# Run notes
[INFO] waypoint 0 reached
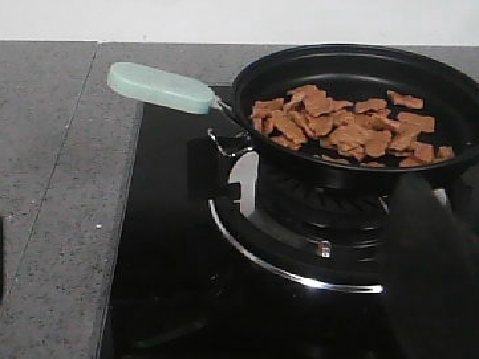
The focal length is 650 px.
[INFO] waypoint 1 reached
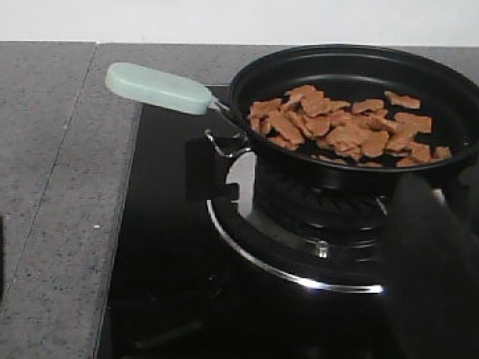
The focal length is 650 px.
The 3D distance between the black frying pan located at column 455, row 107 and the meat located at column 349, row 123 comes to 72 mm.
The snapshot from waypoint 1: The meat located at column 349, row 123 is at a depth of 424 mm.
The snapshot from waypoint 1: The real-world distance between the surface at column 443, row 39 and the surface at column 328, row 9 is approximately 132 mm.
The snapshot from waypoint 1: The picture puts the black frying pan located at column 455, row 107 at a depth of 434 mm.
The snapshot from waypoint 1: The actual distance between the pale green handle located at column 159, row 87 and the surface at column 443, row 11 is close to 421 mm.
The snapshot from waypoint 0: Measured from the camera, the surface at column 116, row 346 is 367 mm away.
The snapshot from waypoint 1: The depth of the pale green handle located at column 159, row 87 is 377 mm.
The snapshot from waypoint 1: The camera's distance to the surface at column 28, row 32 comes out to 676 mm.
